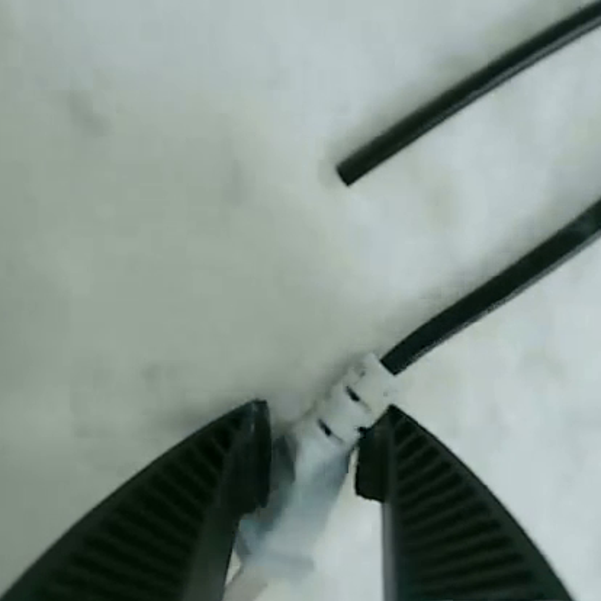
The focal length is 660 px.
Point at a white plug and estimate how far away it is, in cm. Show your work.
Location: (277, 537)
Endpoints: (271, 476), (333, 505)
Size in pixels = sqrt((333 - 271)^2 + (505 - 476)^2) = 68 px
True size ≈ 1.4 cm
Depth = focal length * true size / size in pixels = 660 * 1.4 / 68 = 13.6 cm
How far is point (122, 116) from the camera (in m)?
0.11
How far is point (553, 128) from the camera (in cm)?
11.5
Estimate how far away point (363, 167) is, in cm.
11.7
